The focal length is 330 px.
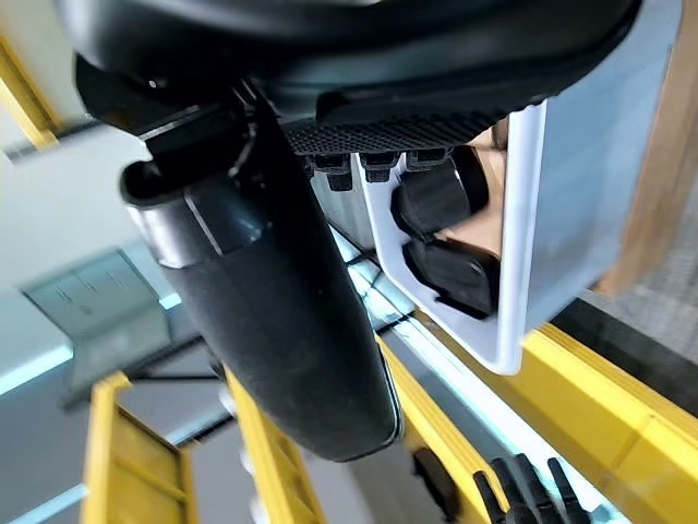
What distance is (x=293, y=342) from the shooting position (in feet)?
0.24

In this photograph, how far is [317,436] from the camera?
0.09m

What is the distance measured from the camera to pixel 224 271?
62 mm

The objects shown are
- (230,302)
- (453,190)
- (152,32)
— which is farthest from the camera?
(453,190)

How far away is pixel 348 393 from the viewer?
0.277 ft

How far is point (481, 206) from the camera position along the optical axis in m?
0.54

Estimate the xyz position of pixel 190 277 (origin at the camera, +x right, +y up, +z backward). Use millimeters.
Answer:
(-31, -1, -64)

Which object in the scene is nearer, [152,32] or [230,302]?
[152,32]

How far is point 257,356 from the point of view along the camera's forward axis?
7.4 centimetres

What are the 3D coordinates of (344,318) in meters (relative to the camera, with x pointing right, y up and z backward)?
(-0.001, -0.011, -0.079)

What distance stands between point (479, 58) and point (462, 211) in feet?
1.74

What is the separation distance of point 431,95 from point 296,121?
2.8 centimetres

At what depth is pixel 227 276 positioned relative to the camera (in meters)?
0.06

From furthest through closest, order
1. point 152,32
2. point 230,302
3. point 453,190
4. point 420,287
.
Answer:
point 420,287 > point 453,190 > point 230,302 > point 152,32

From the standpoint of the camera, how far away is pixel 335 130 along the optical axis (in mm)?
77

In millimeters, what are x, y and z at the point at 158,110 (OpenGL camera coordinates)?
(-32, 27, -55)

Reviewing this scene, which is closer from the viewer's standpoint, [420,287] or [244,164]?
[244,164]

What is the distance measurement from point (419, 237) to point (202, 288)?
669mm

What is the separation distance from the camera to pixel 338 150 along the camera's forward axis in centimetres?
9.0

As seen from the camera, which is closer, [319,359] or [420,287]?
[319,359]

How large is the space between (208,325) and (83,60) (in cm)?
5.0

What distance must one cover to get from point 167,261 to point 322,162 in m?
0.07

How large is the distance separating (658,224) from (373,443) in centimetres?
81.2
